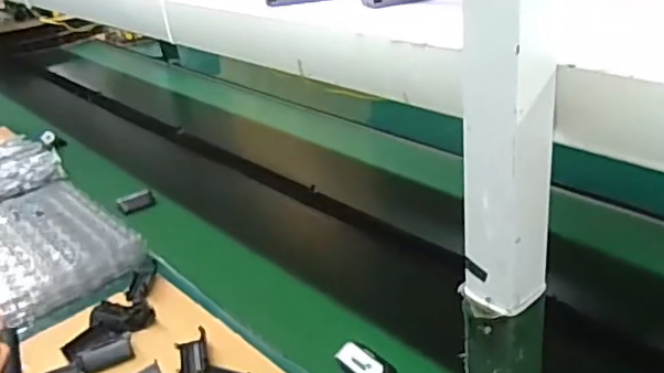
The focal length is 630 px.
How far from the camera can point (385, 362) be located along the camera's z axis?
31.13 inches

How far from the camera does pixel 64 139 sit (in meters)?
1.709

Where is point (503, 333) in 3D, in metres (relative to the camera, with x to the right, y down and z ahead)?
(0.118, 0.101, 0.415)

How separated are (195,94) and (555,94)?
81.91 inches

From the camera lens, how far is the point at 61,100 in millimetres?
2247

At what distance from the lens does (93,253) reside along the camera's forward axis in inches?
41.15

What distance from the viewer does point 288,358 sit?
833mm

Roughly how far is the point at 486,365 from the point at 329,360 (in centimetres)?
41.3

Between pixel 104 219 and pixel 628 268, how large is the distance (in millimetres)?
887

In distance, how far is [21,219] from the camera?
3.922 feet

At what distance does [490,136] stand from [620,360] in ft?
1.992

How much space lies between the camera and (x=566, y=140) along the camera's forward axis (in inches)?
14.67

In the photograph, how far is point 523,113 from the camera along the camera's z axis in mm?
348

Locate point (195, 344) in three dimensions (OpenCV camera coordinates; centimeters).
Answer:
(-18.4, 22.0, 86.8)

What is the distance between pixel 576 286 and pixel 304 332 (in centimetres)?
39.6

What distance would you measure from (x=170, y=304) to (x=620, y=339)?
0.652m

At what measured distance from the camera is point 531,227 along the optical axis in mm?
391

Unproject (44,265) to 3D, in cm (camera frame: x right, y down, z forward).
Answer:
(-46.2, 13.1, 105.2)
